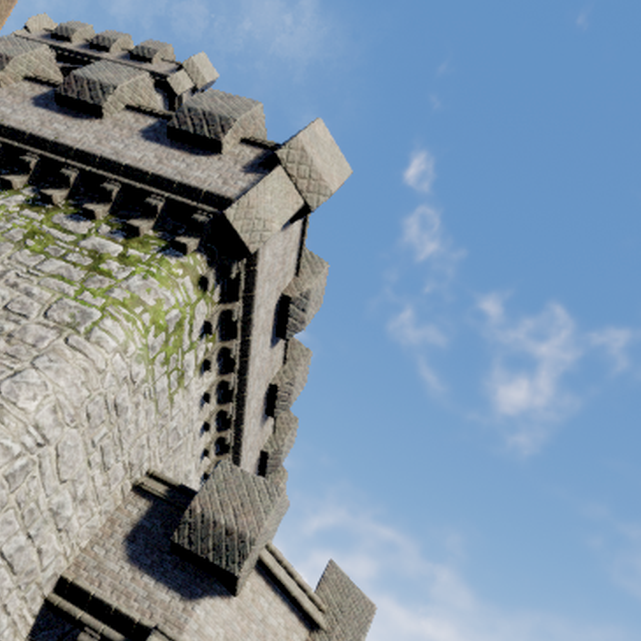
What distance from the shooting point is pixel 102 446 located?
847 cm

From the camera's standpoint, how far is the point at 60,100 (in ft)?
41.6

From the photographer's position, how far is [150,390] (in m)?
9.41

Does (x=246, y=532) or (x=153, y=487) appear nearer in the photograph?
(x=246, y=532)

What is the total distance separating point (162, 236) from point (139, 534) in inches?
213

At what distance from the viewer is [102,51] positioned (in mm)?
29480

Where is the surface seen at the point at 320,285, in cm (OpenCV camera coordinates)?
(-9, -80, 1437)

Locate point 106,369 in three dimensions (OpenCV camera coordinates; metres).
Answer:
(-3.21, 0.74, 8.00)

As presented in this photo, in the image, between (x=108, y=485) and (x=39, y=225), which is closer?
(x=108, y=485)

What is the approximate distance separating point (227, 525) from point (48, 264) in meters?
5.35

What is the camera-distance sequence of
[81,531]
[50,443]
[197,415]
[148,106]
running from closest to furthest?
[50,443] → [81,531] → [197,415] → [148,106]

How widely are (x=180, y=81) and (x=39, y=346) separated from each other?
23.6 metres

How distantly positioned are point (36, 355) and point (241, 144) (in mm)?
6806

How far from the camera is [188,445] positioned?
1207cm

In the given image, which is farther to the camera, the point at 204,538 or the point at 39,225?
the point at 39,225

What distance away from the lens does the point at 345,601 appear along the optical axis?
1086cm

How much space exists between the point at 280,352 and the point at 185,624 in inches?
310

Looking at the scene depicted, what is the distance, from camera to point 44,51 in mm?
14096

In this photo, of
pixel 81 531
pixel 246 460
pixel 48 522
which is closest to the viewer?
pixel 48 522

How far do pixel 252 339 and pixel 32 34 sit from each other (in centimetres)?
2766

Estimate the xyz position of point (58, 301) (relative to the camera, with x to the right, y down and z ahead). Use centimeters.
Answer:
(-409, -29, 839)

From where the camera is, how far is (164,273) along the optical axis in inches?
372

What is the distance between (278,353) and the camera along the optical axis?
14.9 metres
